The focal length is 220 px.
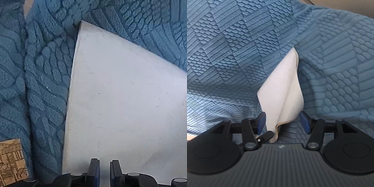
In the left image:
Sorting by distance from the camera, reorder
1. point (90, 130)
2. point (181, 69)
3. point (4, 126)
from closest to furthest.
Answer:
1. point (4, 126)
2. point (90, 130)
3. point (181, 69)

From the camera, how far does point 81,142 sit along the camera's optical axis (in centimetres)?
17.0

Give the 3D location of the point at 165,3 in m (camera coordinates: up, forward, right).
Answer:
(0.098, 0.208, 0.075)

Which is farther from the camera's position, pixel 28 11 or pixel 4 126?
pixel 28 11

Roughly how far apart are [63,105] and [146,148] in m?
0.087

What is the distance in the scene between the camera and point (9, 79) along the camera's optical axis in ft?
0.523

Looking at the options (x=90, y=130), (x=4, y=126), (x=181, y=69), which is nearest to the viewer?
(x=4, y=126)

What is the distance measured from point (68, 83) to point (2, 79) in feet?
0.188

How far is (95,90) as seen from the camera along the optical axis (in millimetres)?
194

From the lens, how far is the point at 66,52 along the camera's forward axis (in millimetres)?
197

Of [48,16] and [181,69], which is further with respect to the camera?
[181,69]

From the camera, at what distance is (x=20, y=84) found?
163 mm

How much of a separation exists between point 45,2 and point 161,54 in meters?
0.165

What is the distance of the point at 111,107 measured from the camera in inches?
7.71

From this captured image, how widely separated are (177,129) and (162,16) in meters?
0.130

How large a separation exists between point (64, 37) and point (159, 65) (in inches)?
4.88

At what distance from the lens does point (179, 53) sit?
285 mm

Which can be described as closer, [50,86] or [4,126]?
[4,126]

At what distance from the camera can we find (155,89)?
0.233 metres

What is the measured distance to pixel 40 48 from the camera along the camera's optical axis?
18.5 centimetres

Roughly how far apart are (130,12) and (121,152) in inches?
5.57

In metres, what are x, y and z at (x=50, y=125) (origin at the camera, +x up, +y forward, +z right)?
(-0.024, 0.165, -0.033)

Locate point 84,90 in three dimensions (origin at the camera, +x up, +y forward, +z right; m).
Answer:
(0.003, 0.190, -0.008)
